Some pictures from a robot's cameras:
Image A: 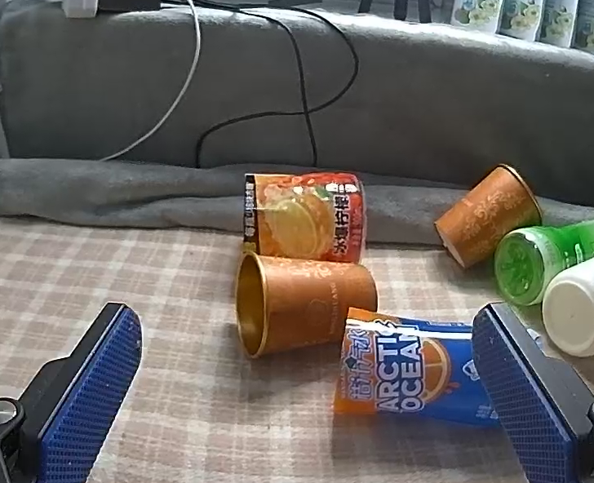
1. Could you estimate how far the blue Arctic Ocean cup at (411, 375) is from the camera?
270 millimeters
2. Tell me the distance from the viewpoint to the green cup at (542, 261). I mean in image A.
369 millimeters
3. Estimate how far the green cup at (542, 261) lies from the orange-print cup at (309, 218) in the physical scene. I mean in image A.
190 millimeters
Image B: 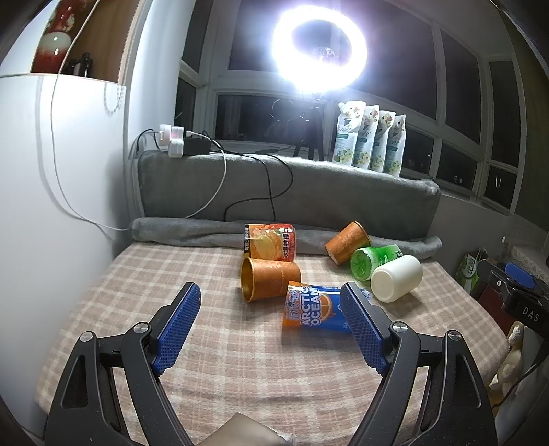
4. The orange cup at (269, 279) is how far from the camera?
307 millimeters
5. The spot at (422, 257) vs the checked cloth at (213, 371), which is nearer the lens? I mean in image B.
The checked cloth at (213, 371)
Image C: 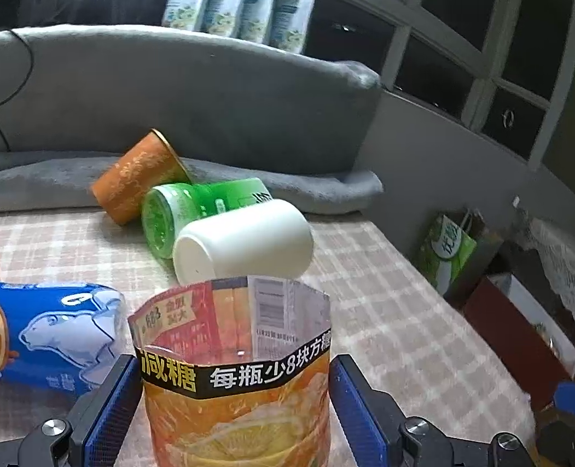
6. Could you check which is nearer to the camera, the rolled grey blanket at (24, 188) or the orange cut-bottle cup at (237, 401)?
The orange cut-bottle cup
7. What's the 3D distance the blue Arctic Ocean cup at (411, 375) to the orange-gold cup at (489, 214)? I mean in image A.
204 millimeters
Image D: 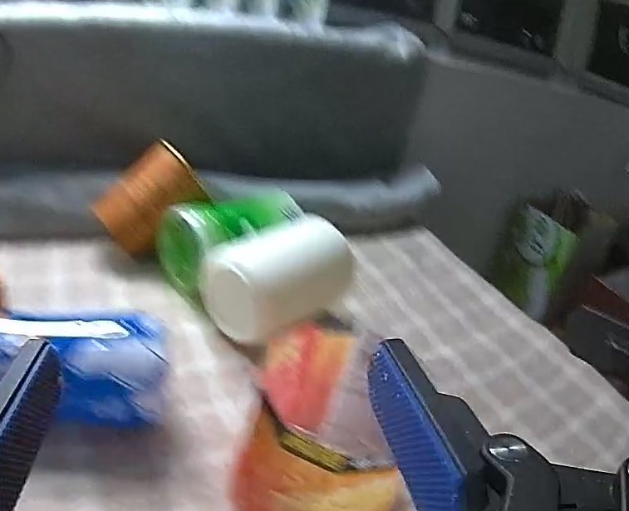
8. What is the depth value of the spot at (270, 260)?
346 millimeters
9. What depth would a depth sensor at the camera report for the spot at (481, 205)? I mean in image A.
420 millimeters
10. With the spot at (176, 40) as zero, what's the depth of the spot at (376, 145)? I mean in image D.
171 millimeters
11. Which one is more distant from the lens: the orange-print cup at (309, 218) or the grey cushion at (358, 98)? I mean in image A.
The grey cushion
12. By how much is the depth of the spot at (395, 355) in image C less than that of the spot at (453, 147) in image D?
392 millimeters
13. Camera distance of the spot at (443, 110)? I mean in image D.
623 millimeters
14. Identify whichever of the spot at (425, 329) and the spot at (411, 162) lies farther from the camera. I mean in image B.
The spot at (411, 162)
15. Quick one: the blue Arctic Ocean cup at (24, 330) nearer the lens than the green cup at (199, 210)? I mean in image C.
Yes
